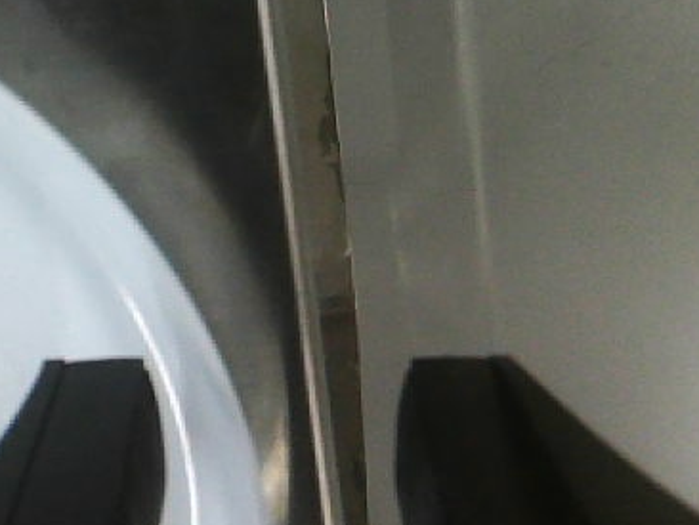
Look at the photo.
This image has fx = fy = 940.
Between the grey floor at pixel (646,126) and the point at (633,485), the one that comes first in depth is the point at (633,485).
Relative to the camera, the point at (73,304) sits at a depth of 0.141 metres.
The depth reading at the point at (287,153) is 0.138 metres.
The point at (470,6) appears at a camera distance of 0.870 metres.
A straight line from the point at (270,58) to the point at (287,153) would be 0.014 metres long.
